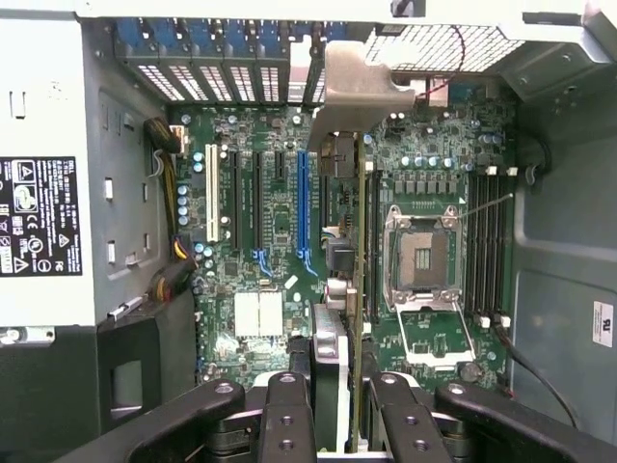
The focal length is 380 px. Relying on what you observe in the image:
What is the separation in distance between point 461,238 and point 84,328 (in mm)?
321

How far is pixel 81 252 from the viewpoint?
0.206 m

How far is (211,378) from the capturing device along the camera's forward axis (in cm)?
36.1

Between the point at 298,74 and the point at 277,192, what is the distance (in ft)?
0.376

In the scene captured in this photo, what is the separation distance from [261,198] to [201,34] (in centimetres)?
15.5

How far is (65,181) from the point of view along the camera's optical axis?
0.202 meters

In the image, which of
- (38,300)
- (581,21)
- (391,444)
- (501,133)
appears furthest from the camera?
(501,133)

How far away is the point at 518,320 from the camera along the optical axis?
368mm

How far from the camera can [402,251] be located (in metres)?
0.364

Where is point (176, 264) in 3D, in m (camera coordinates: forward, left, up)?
(0.294, 0.101, -0.022)

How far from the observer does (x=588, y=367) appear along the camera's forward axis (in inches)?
11.15

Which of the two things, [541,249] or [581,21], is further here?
[541,249]

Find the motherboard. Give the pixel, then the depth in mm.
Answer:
(280,223), 356 mm

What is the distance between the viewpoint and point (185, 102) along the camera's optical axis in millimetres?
337

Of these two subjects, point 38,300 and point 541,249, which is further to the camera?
point 541,249

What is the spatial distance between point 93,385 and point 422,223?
292mm

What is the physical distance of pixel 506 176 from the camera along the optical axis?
1.178ft

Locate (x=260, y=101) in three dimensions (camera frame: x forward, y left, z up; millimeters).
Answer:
(338, 42, 120)
